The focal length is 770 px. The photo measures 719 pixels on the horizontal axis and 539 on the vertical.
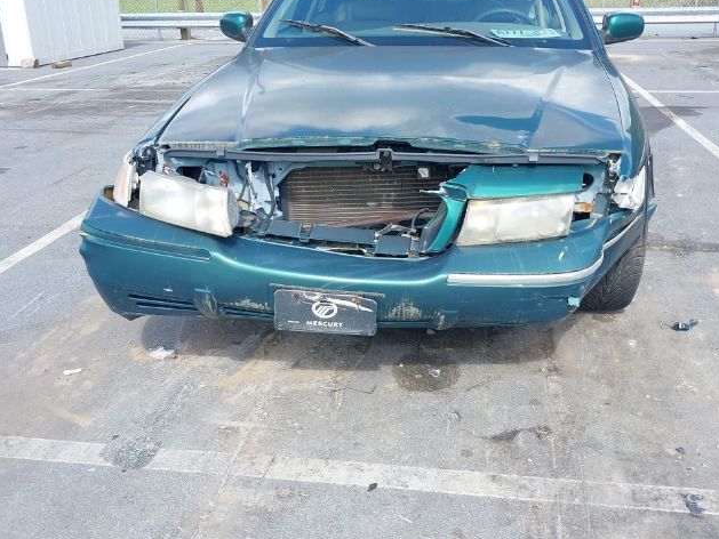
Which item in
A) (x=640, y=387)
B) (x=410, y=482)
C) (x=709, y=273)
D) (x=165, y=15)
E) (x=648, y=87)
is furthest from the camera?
(x=165, y=15)

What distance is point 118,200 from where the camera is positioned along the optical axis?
3.09m

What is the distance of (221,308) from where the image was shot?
296cm

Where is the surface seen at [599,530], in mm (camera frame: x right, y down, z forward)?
(746, 811, 2407)

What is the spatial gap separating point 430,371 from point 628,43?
1397 centimetres

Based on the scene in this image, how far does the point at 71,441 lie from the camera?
2945 mm

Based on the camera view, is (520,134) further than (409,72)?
No

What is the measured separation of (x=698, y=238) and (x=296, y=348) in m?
2.78

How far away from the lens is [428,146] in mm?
2811

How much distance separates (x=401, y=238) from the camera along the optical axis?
9.51 feet

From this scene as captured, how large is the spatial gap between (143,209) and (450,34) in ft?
6.36

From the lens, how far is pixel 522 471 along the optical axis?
269cm

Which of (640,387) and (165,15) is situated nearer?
(640,387)

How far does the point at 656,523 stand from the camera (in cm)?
243

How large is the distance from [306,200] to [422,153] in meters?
0.52

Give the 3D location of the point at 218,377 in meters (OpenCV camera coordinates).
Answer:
(-0.60, 0.46, 3.35)

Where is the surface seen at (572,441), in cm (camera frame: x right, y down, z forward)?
(78, 63, 285)

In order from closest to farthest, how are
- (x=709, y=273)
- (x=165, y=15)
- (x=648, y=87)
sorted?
(x=709, y=273) < (x=648, y=87) < (x=165, y=15)

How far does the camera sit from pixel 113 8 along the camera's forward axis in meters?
16.8

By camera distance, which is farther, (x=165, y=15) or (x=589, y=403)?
(x=165, y=15)

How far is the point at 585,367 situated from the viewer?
335 cm

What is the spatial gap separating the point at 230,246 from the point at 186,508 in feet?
3.07

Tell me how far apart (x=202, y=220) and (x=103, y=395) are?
3.08ft
